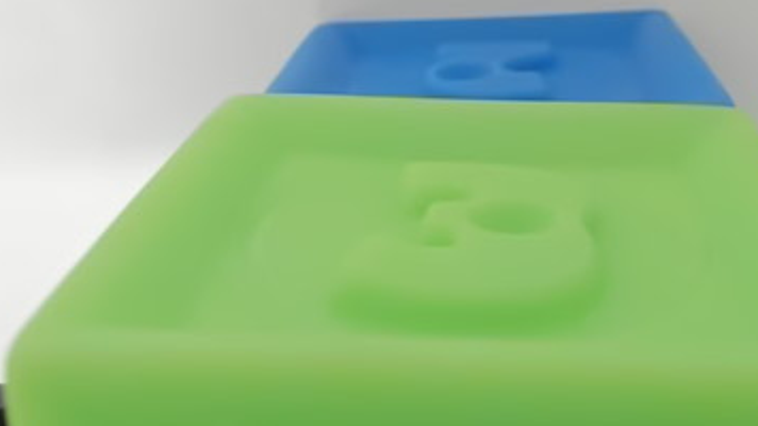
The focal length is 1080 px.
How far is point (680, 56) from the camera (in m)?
0.141
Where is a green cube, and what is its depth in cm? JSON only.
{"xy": [405, 369], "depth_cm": 6.5}
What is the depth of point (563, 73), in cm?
13.6
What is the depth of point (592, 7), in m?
0.160
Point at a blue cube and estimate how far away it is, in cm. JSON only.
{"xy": [575, 56], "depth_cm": 14.3}
